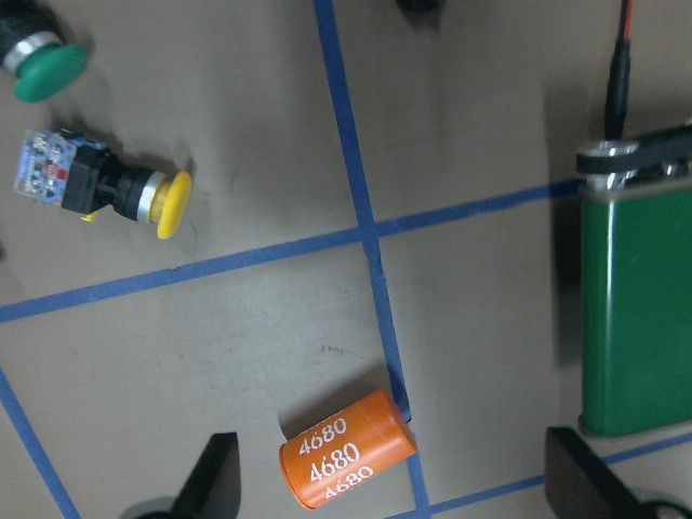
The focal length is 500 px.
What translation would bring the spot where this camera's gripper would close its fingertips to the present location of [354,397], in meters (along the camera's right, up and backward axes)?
(-0.009, -0.038, -0.191)

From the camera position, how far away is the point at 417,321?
1.100 feet

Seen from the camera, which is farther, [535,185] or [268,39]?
[535,185]

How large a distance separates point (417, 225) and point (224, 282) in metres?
0.124

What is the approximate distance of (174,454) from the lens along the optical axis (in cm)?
34.3

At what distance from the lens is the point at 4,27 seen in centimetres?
22.0

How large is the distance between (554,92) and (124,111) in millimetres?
242

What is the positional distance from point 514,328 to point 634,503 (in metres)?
0.241

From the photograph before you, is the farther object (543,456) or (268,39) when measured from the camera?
(543,456)

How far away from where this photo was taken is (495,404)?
36.6cm

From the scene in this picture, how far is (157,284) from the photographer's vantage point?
0.301m

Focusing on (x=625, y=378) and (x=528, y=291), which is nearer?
(x=625, y=378)

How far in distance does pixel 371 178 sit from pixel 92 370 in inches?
8.27

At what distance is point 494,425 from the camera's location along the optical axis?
373 millimetres

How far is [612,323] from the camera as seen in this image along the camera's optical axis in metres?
0.267

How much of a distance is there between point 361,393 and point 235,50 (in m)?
0.232

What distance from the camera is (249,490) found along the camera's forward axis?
1.197 ft

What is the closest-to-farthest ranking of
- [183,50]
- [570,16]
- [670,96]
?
[183,50], [570,16], [670,96]

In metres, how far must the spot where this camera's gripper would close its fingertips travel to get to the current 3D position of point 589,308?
0.168

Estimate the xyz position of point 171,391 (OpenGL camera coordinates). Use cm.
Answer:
(-11.6, -8.5, -32.6)

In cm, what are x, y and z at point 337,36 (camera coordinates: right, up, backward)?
(-0.6, 12.1, -27.0)

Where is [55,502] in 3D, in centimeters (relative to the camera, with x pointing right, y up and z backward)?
(-20.1, -16.5, -34.3)

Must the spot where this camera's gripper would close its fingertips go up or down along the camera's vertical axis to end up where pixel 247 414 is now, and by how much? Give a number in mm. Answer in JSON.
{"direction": "down", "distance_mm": 47}

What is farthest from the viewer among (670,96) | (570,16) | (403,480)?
(403,480)

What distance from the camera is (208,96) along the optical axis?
0.888 ft

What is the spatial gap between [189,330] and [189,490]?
209 mm

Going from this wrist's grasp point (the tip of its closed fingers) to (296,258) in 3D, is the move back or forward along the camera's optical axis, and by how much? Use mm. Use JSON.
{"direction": "forward", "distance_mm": 148}
